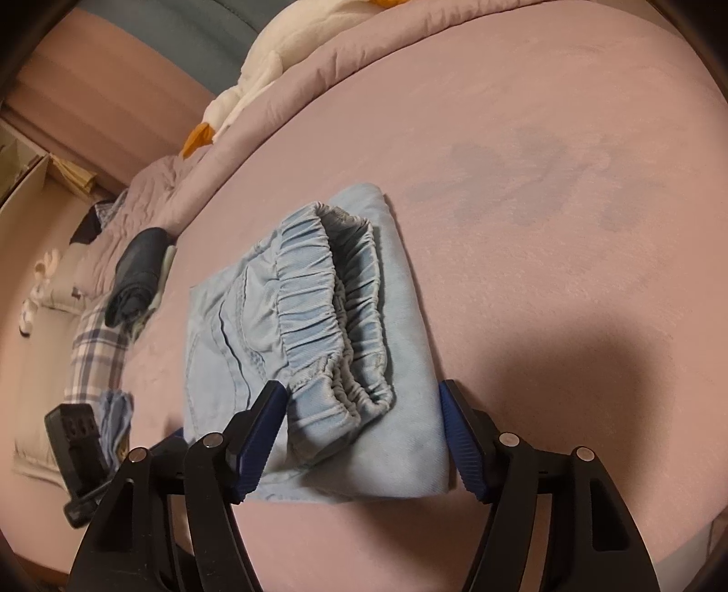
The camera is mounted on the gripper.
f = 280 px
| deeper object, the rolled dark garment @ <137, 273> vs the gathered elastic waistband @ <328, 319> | the rolled dark garment |
